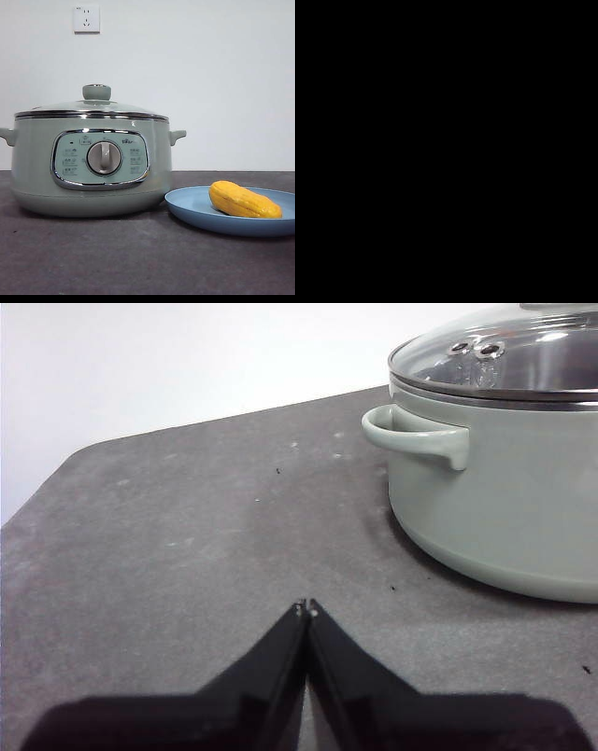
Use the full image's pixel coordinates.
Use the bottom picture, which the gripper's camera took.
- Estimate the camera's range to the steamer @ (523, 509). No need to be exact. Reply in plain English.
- The steamer @ (523, 509) appears at a camera distance of 23 centimeters.
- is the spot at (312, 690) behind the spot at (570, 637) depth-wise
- No.
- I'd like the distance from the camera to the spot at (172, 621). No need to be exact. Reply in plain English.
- The spot at (172, 621) has a depth from the camera of 32 centimeters.
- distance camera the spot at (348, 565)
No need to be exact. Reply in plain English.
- In this image, the depth of the spot at (348, 565) is roughly 34 centimeters.
